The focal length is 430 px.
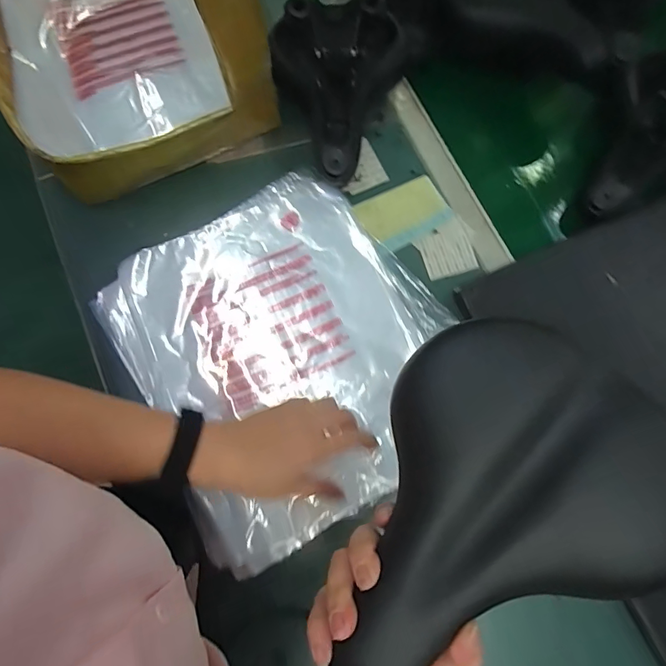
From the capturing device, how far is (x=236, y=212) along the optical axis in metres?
0.57

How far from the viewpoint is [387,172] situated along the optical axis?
0.58 m

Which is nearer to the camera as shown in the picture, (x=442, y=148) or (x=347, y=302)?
(x=347, y=302)

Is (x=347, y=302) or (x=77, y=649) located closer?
(x=77, y=649)

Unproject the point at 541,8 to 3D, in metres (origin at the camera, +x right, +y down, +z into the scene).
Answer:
(0.271, -0.421, 0.553)

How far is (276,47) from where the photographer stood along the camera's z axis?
0.56 m

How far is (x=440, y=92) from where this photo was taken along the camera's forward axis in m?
0.65

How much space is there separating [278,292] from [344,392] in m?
0.15

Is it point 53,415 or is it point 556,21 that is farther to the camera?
point 556,21

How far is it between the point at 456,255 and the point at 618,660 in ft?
1.59

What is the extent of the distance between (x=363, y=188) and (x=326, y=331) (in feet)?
0.68

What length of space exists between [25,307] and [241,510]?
1.67 meters

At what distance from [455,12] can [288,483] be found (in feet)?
2.01

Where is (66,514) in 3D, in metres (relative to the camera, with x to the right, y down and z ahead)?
(-0.153, 0.105, 0.245)

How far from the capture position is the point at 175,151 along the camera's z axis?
0.53 meters

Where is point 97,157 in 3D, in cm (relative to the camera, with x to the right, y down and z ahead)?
(-27.0, -20.1, 48.9)

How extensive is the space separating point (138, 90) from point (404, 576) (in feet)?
2.15

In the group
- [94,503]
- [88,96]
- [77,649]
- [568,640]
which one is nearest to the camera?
[77,649]

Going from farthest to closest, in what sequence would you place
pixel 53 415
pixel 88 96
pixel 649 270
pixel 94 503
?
pixel 88 96 > pixel 649 270 > pixel 53 415 > pixel 94 503

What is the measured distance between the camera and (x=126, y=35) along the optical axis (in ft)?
1.98

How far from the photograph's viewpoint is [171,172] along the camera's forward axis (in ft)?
1.89

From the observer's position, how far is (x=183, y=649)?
9.71 inches

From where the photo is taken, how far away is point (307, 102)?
55.1cm
